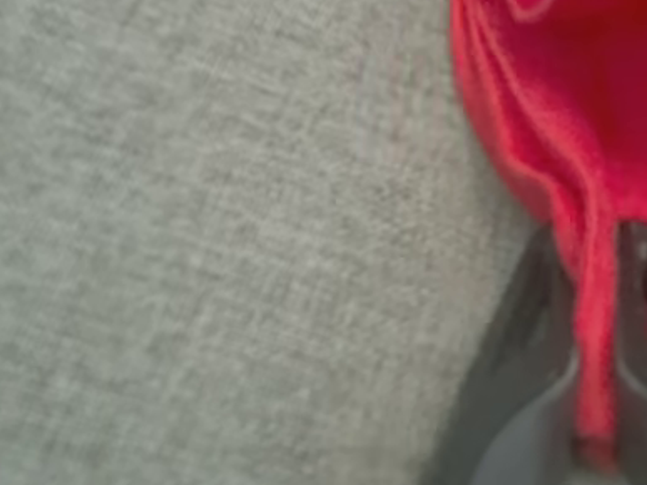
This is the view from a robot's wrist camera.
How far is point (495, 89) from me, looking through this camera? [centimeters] Its depth is about 10.1 cm.
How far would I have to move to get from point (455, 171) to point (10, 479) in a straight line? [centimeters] It's about 5.4 cm.
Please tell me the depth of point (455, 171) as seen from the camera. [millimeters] The camera is 100 mm from point (455, 171).
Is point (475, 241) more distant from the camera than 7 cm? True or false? True.
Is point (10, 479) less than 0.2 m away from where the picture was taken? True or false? True.
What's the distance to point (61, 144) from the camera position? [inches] 3.8 in from the camera.
